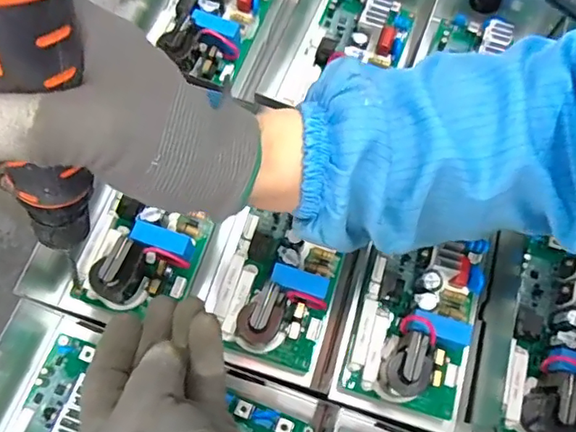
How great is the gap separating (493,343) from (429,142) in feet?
0.671

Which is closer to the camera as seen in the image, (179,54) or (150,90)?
(150,90)

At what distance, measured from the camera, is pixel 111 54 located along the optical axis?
0.227 metres

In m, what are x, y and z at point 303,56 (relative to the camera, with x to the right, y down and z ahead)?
(0.014, -0.144, 0.469)

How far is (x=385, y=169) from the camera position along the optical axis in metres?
0.250

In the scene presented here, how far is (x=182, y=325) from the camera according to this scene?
30.9 centimetres

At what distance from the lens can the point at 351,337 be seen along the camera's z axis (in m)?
0.389

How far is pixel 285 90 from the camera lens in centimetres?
45.5

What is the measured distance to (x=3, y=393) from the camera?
369mm

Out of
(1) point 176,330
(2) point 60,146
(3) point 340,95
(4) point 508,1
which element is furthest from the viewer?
(4) point 508,1

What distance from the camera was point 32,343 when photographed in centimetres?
38.1

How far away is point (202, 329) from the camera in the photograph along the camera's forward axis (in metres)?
0.290

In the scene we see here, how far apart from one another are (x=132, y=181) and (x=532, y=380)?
1.053 ft

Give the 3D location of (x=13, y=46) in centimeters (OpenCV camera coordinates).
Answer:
(-9.9, -6.1, 18.8)

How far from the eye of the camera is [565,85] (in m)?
0.259

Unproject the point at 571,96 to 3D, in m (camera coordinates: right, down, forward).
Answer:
(0.142, -0.060, 0.259)

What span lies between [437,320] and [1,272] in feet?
1.117

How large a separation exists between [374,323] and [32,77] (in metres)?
0.276

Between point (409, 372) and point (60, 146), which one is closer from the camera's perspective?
point (60, 146)

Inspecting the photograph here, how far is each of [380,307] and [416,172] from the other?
15.0 cm

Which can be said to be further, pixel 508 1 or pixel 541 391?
pixel 508 1

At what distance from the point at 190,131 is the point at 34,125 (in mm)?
63

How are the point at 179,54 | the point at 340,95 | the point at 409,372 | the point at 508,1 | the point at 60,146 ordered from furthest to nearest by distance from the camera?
the point at 508,1
the point at 179,54
the point at 409,372
the point at 340,95
the point at 60,146
